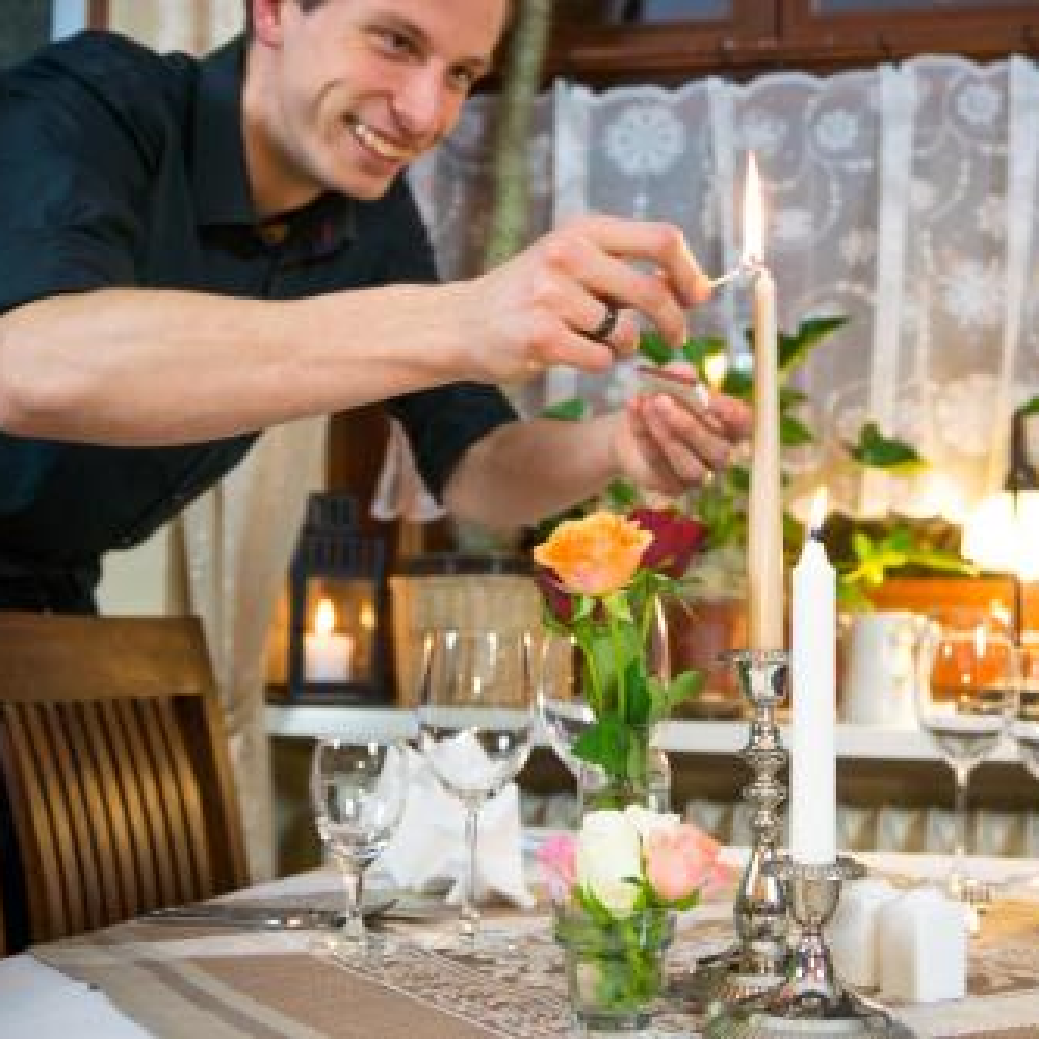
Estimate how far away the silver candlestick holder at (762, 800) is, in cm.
84.5
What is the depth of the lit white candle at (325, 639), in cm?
244.9
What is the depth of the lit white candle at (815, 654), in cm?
71.6
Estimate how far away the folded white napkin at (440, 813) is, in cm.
122.6
